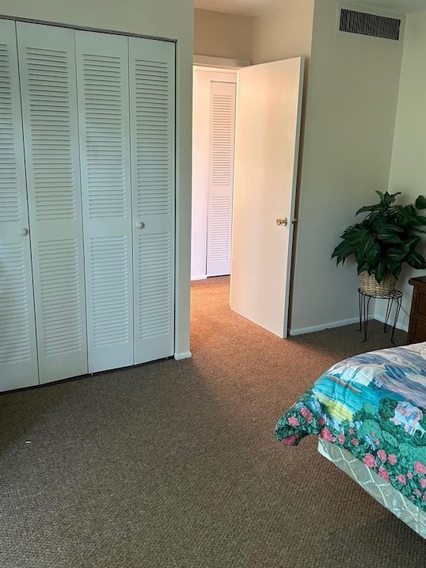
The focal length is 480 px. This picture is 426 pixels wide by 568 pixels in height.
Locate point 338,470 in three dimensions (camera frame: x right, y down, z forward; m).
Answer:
(0.60, 0.90, 2.36)

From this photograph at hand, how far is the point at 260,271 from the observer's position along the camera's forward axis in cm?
400

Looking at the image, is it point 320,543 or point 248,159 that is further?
point 248,159

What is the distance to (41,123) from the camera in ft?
8.66

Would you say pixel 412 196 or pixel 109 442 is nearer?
pixel 109 442

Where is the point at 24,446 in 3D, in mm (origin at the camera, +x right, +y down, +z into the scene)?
(-952, 816, 2463)

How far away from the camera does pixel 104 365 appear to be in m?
3.22

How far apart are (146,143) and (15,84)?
792 mm

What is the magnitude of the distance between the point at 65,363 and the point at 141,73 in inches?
72.6

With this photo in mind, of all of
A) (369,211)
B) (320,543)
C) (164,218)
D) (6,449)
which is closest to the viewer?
(320,543)

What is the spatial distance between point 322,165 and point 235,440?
216cm

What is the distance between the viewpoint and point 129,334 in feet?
10.6

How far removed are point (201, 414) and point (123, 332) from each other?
0.80 metres

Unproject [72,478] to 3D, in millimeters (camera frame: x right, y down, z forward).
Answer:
(-645, 888, 2248)

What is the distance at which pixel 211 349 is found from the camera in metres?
3.65

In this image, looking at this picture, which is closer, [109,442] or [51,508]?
[51,508]

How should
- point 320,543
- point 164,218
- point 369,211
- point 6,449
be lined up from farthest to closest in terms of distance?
point 369,211, point 164,218, point 6,449, point 320,543

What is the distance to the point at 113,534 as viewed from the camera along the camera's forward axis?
1.95m

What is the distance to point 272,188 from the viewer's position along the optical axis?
12.1 feet

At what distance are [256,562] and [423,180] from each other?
3.01 metres

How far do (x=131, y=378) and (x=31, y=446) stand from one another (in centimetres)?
83

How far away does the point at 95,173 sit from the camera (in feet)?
9.36

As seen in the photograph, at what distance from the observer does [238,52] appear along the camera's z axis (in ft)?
12.7
